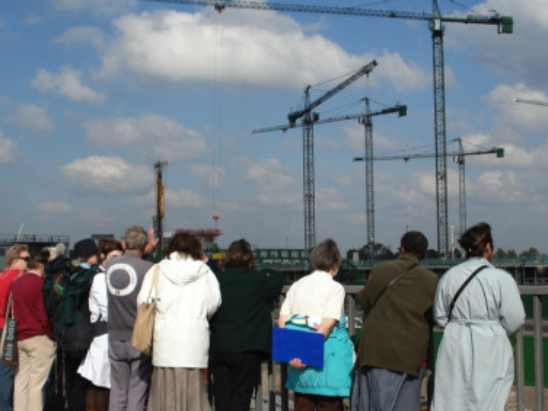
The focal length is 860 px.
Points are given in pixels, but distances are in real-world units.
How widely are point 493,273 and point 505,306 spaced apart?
0.22m

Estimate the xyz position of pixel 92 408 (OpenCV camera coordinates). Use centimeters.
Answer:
(-159, 178, 758)

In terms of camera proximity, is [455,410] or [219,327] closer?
[455,410]

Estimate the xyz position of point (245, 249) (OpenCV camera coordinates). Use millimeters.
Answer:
(-223, 350, 6779)

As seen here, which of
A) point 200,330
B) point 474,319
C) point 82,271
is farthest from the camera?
point 82,271

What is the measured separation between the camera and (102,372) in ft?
24.4

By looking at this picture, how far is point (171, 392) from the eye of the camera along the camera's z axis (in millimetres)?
6516

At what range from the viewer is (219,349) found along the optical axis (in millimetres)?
6677

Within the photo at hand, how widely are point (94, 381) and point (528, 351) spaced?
171 inches

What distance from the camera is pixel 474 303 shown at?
17.5ft

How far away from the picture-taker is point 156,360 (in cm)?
657

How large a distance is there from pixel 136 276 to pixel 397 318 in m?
2.31

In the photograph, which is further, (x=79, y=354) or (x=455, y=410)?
(x=79, y=354)

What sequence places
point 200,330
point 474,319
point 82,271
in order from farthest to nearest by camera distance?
point 82,271 > point 200,330 > point 474,319

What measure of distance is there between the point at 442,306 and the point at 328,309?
0.95 metres

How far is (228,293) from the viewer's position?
667cm

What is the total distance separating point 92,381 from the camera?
7.47 m

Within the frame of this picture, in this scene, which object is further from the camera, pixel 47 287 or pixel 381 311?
pixel 47 287

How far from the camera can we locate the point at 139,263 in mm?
7092

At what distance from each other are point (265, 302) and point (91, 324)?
5.81 ft

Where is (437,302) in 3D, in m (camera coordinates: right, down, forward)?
(1.07, 0.63, 5.57)

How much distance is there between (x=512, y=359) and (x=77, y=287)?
3.97 meters

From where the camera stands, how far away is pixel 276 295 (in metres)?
6.80
